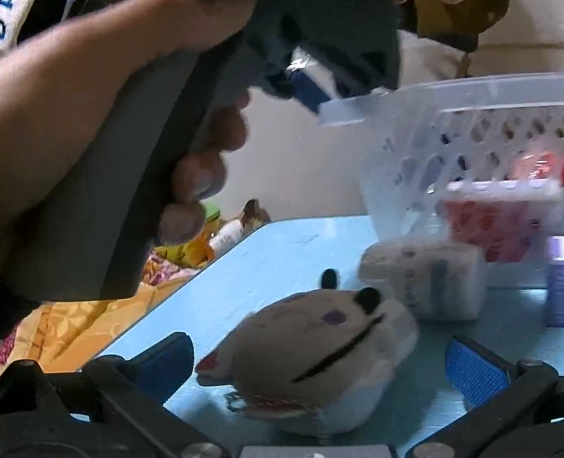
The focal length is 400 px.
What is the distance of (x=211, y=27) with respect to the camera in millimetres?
110

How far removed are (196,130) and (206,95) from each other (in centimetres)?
1.3

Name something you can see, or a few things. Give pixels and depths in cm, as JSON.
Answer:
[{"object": "rounded grey plush toy", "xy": [320, 356], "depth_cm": 13.4}]

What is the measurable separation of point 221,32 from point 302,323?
4.22 inches

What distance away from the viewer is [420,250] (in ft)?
0.689

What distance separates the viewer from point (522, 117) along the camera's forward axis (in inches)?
6.77

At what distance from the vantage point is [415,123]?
0.208m

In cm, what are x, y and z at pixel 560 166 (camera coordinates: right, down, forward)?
(15.0, -3.6, 17.5)

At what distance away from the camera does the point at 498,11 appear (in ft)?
2.286

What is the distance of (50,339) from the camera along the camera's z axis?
0.785m

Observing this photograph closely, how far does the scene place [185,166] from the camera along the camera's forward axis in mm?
128

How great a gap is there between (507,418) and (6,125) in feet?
0.417

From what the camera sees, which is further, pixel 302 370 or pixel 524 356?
pixel 524 356

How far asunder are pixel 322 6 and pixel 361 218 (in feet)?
1.006

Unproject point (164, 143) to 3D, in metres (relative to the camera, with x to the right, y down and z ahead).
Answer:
(-0.038, -0.027, 0.121)

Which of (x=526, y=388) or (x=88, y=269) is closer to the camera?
(x=526, y=388)

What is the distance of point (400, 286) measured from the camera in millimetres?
207

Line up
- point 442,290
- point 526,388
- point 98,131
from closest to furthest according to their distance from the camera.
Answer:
point 526,388 < point 98,131 < point 442,290
